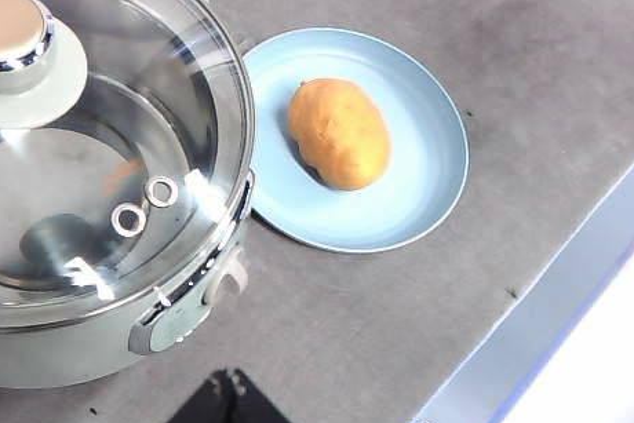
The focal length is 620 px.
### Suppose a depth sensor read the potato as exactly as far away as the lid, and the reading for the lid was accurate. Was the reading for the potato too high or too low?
Too low.

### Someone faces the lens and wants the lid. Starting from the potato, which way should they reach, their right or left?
Right.

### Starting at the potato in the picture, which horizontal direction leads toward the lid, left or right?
Left.

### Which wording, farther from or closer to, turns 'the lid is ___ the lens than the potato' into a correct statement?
Closer to.

